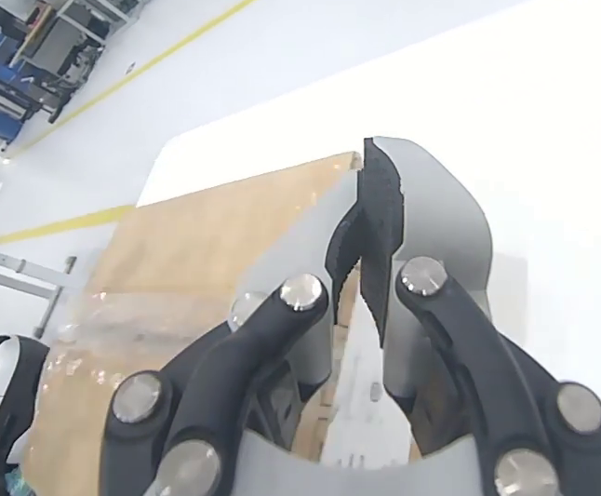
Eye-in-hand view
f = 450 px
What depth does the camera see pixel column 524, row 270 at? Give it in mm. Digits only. 320
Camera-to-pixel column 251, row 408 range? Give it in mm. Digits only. 76
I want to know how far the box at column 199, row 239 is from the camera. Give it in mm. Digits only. 345
